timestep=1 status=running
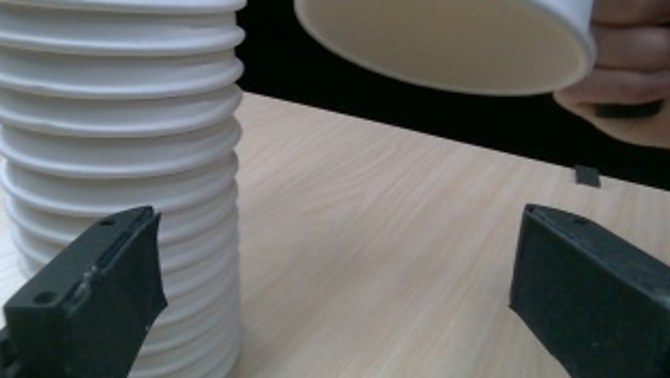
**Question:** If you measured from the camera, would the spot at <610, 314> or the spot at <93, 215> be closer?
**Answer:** The spot at <610, 314>.

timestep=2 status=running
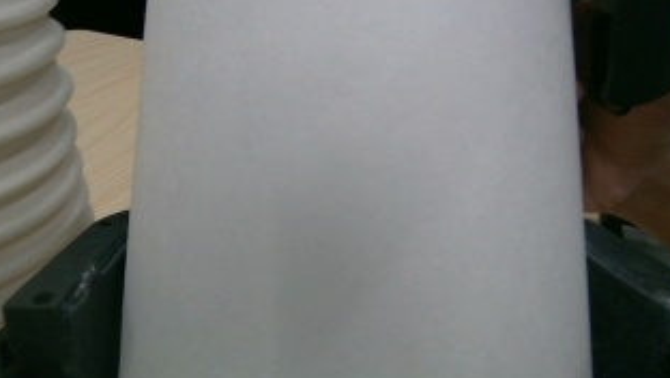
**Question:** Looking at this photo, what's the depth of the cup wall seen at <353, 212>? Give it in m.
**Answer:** 0.055 metres.

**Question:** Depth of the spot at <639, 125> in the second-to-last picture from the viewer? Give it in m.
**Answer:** 0.217 metres.

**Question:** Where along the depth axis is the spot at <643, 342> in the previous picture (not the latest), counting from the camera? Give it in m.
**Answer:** 0.071 metres.

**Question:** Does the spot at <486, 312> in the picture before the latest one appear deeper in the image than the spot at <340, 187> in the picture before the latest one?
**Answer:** No.

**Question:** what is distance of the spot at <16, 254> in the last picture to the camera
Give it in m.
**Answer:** 0.117 metres.

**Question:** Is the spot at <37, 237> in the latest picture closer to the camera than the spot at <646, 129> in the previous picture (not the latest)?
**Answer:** Yes.

